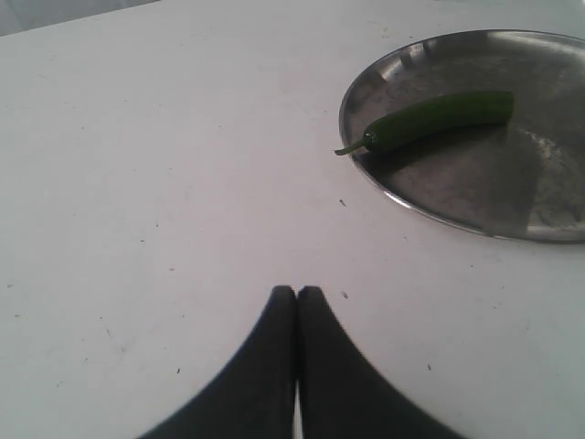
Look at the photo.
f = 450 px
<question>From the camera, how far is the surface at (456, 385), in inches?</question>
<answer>around 8.8 inches</answer>
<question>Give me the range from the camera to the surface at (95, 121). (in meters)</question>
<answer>around 0.438 meters</answer>
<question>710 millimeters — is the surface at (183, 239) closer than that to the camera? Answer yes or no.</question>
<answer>yes</answer>
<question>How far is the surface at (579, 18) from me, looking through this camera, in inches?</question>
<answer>around 18.0 inches</answer>
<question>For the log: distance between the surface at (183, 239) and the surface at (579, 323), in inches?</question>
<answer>around 9.5 inches</answer>
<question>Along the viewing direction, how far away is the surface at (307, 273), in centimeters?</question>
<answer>around 28.0 centimeters</answer>
